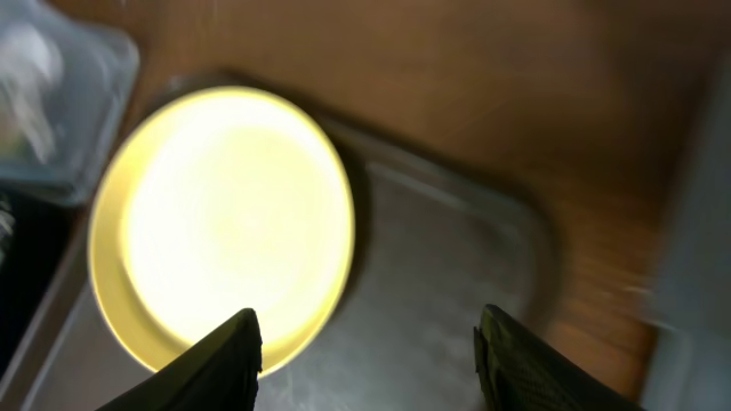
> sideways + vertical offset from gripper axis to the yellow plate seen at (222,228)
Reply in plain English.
The gripper should go 0.096 metres left and 0.049 metres down.
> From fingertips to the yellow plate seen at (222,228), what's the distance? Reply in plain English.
Estimated at 0.184 metres.
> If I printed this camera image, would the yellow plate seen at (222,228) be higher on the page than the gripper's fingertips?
Yes.
